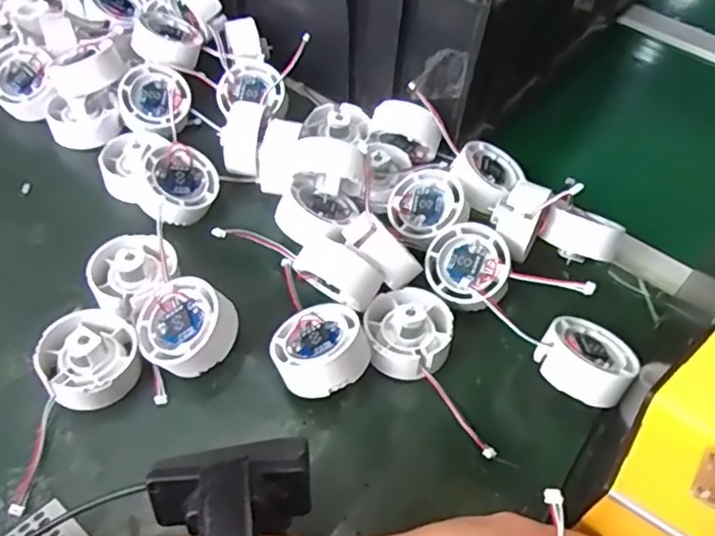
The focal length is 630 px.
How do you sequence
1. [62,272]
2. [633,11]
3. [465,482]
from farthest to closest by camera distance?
1. [633,11]
2. [62,272]
3. [465,482]

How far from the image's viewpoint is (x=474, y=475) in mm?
346

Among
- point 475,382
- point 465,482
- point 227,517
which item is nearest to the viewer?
point 227,517

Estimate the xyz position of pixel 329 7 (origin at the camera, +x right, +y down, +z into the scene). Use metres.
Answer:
(-0.026, -0.240, 0.579)

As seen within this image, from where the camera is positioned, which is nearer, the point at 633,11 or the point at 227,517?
the point at 227,517

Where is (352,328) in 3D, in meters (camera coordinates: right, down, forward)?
(-0.003, 0.035, 0.363)

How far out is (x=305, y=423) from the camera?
0.37 metres

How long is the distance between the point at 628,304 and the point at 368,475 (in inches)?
8.66

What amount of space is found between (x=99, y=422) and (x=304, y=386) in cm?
12.2

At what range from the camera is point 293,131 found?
44.8 cm

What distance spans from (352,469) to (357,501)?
0.063 feet

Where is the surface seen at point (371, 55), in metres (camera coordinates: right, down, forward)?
(0.012, -0.171, 0.508)

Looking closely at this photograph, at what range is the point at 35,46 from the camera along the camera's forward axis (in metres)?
0.52

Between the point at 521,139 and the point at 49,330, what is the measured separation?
460mm

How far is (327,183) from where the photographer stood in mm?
434

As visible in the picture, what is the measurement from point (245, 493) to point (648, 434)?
7.12 inches

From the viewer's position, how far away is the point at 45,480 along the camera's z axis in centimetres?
33.4

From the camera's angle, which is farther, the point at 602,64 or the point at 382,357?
the point at 602,64

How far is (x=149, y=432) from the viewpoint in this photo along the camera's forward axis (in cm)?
36.1

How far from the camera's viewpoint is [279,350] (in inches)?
14.45

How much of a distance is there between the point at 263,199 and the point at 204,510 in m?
0.27

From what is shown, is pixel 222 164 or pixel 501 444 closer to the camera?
pixel 501 444

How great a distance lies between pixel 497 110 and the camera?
0.54m
